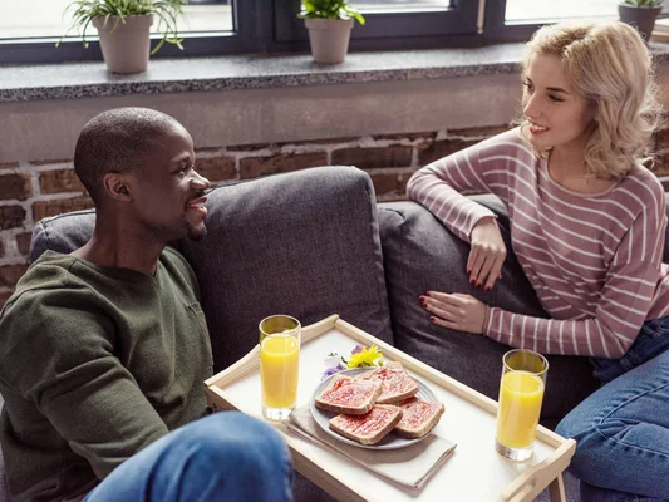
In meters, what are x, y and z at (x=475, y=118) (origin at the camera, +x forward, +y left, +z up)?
(2.27, -0.41, 0.39)

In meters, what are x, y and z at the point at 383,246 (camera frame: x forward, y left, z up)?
(1.84, -0.12, 0.01)

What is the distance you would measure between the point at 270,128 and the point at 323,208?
0.47 metres

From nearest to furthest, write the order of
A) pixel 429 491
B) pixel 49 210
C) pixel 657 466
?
pixel 429 491 → pixel 657 466 → pixel 49 210

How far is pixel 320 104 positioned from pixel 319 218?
0.52 metres

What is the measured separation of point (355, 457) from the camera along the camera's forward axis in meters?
1.20

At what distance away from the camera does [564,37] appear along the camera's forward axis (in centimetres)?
160

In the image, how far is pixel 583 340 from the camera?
1.68 meters

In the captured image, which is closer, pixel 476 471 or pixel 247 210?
pixel 476 471

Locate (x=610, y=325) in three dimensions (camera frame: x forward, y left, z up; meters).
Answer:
(1.64, -0.59, -0.16)

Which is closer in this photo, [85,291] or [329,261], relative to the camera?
[85,291]

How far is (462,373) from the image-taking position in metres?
1.74

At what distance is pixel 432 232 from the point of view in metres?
1.83

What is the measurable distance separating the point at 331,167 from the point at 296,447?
0.77 m

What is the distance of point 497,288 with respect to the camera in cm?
181

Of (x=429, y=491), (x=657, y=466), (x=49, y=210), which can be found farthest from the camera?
(x=49, y=210)

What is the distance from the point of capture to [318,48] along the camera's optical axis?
7.06ft

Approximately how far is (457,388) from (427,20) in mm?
1412

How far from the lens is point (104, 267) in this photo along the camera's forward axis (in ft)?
4.44

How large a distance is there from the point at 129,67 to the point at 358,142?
0.66 meters

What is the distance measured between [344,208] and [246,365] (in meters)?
0.47

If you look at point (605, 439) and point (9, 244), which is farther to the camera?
point (9, 244)

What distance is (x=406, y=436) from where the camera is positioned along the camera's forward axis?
1218 mm
